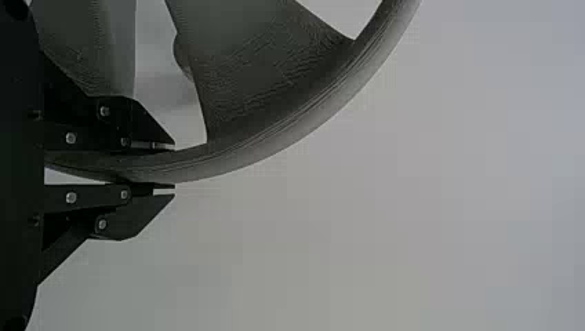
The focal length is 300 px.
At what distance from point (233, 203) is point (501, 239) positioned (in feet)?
1.029

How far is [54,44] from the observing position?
14.7 centimetres

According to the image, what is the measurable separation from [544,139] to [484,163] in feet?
0.287

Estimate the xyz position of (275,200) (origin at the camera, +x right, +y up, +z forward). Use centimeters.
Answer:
(-2.1, -3.7, 34.0)

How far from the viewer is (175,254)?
12.65 inches

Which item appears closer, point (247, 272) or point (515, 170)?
point (247, 272)

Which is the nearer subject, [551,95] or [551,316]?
[551,316]

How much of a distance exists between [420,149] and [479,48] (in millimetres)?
167

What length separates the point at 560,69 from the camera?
389 mm

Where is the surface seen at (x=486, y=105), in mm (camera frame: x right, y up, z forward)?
(245, 80, 376)

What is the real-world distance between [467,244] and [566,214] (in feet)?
0.435

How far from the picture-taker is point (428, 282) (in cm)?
33.1

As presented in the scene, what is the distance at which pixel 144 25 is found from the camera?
376mm

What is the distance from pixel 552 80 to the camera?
385 mm

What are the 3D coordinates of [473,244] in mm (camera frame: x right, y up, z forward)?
(208, -89, 342)

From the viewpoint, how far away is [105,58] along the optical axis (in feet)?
0.490

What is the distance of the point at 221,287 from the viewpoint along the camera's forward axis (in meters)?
0.317

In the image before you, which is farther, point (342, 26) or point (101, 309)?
point (342, 26)

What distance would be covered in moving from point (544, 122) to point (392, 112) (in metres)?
0.197

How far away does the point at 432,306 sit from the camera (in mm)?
325

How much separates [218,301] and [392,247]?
0.199 meters
